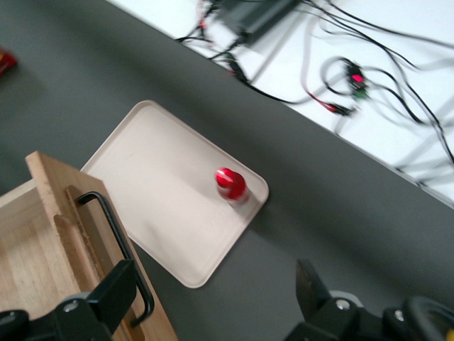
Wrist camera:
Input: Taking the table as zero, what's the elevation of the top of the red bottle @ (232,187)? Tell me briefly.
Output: Its top is 18.2 cm up.
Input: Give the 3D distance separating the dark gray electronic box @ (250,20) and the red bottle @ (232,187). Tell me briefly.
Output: About 44.4 cm, straight-line.
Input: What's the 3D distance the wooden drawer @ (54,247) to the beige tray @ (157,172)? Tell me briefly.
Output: roughly 30.8 cm
